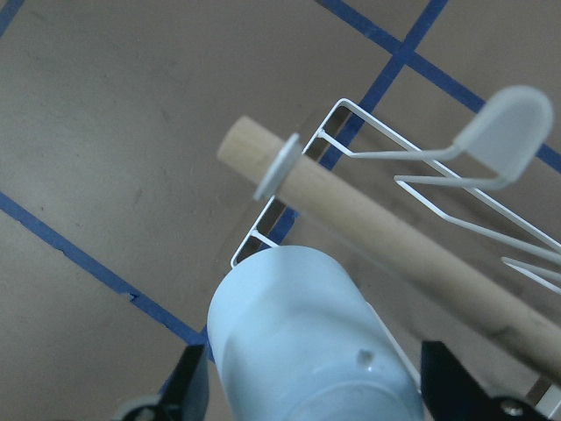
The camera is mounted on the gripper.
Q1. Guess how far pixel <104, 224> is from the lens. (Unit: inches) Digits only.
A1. 11.0

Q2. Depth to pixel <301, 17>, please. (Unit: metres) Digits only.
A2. 0.271

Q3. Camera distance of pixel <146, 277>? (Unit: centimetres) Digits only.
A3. 27.9

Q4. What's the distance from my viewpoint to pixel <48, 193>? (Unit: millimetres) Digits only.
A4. 279

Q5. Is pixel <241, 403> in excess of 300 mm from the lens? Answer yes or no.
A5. No

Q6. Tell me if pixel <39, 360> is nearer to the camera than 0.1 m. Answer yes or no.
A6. No

